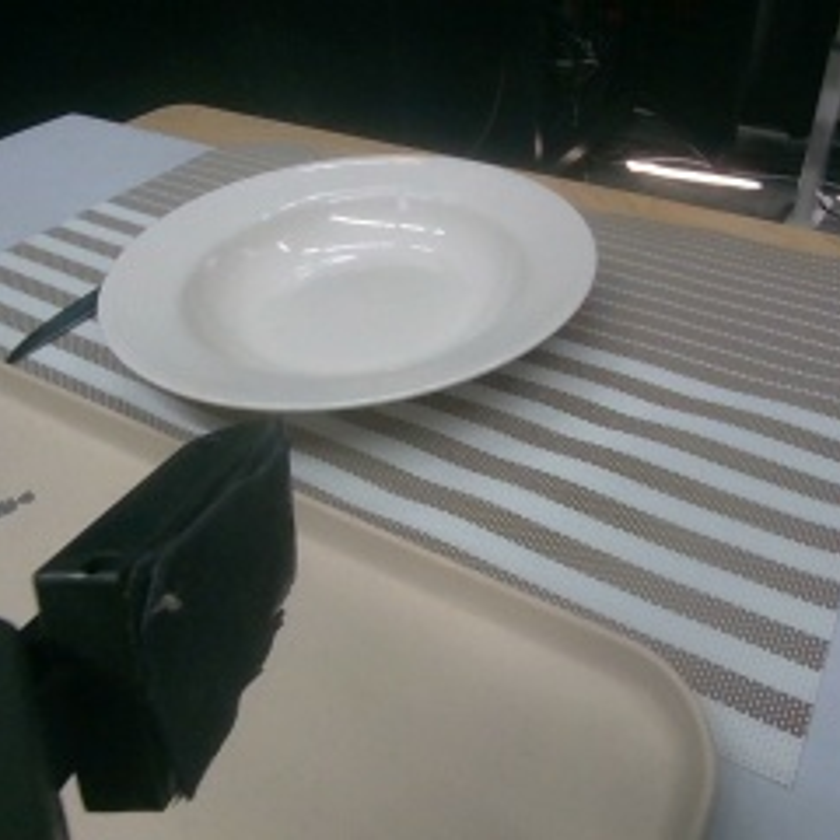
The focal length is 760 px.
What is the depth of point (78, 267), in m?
0.403
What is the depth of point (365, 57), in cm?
143.3
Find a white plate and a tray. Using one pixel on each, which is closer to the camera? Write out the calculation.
White plate: pixel (358, 278), depth ≈ 37.4 cm
Tray: pixel (456, 715), depth ≈ 20.9 cm
Comparison: 20.9 < 37.4
Closer to the camera: tray
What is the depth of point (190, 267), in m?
0.350
